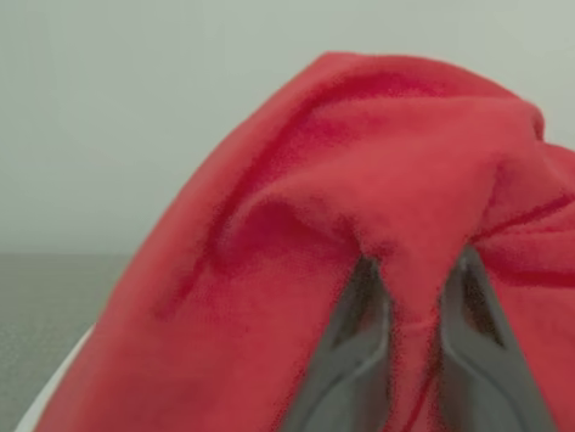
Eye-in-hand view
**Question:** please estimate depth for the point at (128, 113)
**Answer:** 20 inches

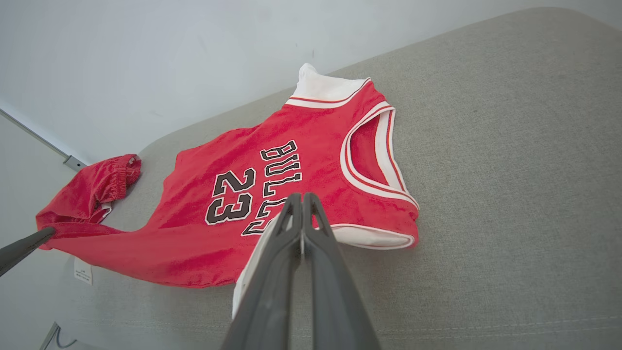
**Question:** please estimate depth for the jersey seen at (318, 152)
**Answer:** 13 inches

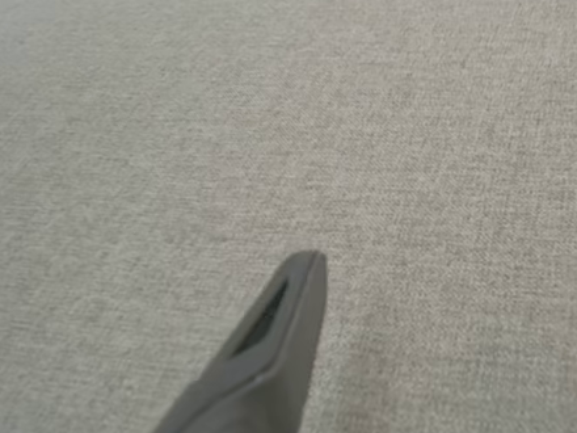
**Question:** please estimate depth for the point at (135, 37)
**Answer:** 11 inches

